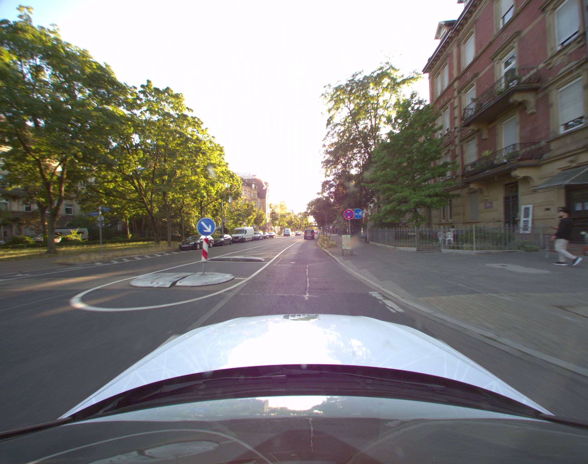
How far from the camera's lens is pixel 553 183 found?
9.05 m

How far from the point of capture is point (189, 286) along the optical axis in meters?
6.33

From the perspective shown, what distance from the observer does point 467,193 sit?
15.7 meters

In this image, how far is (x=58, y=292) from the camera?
6.28 meters

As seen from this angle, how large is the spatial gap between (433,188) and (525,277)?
9.16m

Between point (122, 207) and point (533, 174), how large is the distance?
40.4m

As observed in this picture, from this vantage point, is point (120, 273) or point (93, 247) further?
point (93, 247)

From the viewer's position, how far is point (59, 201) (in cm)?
1628

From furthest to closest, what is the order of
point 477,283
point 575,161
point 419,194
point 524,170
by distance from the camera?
point 419,194, point 524,170, point 575,161, point 477,283

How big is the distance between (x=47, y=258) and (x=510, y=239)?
27407 millimetres

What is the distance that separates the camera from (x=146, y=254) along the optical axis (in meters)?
17.7

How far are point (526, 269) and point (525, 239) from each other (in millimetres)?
5817

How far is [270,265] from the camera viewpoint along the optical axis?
421 inches

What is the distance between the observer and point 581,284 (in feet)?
17.2

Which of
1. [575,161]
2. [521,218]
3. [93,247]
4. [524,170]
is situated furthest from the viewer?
[93,247]

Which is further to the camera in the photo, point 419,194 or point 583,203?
point 419,194

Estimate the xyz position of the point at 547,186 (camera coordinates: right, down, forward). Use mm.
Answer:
(10413, -1826, 9200)

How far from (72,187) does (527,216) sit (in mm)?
33775

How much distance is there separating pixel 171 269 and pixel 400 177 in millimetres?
16011

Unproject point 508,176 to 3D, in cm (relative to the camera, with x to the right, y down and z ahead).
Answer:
(1156, -294, 1210)

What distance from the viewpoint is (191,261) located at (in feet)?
41.1

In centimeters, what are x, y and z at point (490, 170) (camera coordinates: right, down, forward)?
(1067, -331, 1219)

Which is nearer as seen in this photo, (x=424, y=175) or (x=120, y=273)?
(x=120, y=273)
